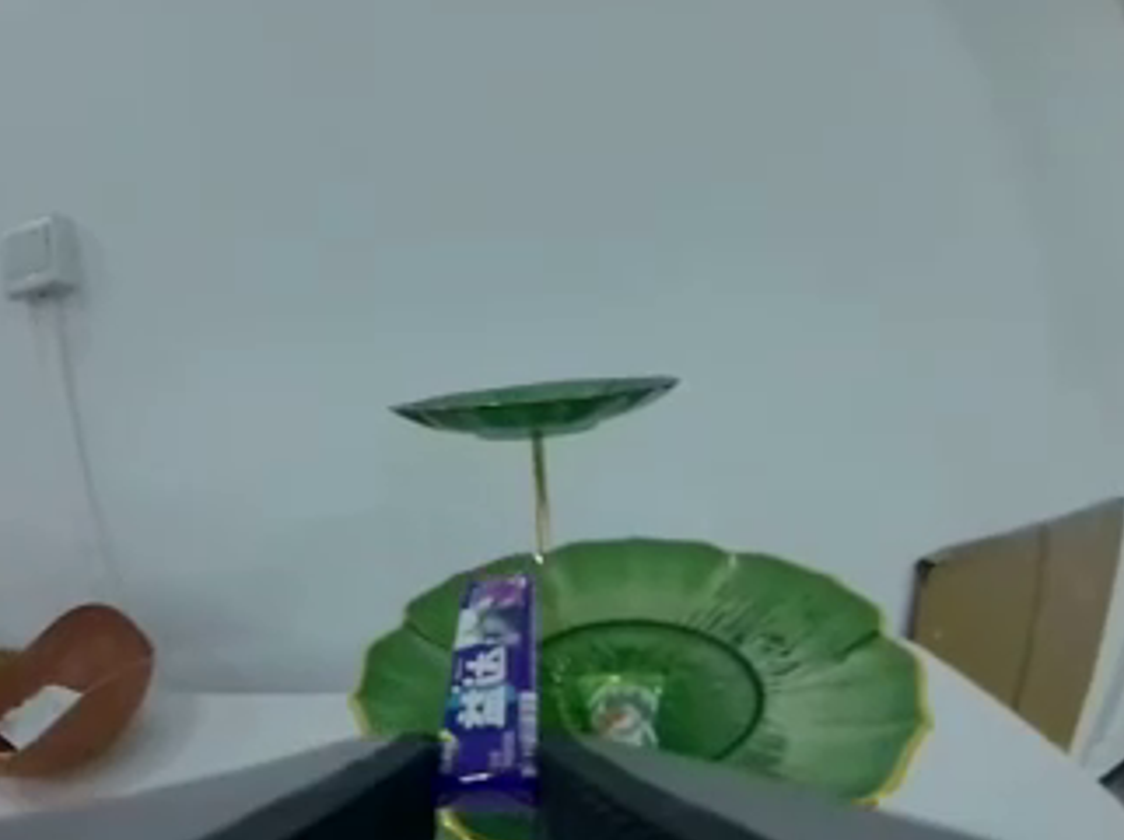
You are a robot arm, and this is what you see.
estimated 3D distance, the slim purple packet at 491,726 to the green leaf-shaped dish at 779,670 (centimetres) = 13.7
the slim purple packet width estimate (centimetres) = 2.0
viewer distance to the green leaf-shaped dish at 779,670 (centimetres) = 18.5
